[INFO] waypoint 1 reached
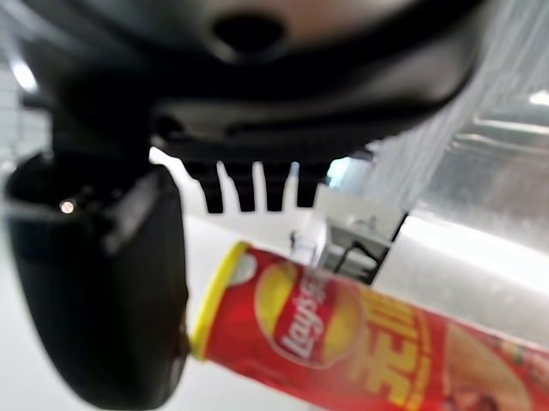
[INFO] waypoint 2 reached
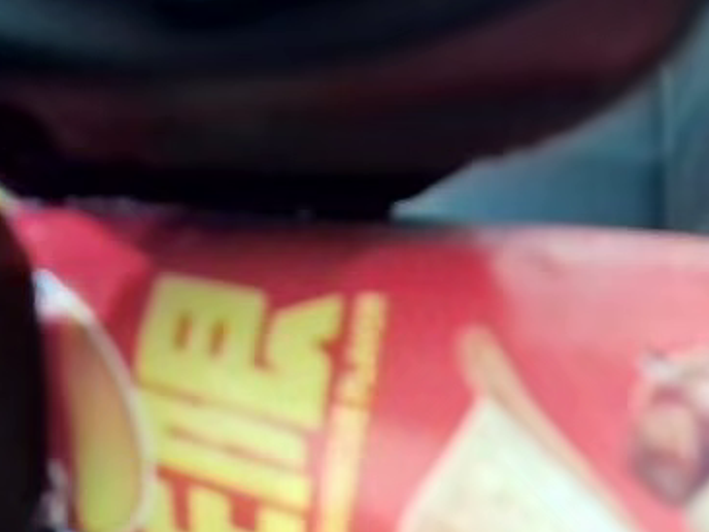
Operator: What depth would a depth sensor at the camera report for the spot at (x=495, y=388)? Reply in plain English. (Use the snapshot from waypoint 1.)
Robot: The camera is 0.108 m from the spot at (x=495, y=388).
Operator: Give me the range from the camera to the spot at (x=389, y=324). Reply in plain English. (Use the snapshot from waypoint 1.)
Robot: I'd say 0.118 m.
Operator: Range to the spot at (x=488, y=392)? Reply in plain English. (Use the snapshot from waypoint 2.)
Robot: Maybe 0.080 m.
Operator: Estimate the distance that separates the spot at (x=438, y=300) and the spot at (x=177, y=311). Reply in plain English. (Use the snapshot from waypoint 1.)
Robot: Around 0.363 m, point to point.
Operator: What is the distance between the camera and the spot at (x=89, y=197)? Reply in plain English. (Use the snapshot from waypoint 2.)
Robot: The camera is 0.075 m from the spot at (x=89, y=197).
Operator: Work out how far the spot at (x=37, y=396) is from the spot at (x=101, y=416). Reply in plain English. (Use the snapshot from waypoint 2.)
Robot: My estimate is 0.009 m.
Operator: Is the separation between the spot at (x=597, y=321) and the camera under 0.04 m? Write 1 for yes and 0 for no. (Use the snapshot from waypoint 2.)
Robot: 0
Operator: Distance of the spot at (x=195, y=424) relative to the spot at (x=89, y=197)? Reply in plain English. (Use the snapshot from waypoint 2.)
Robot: About 0.035 m.
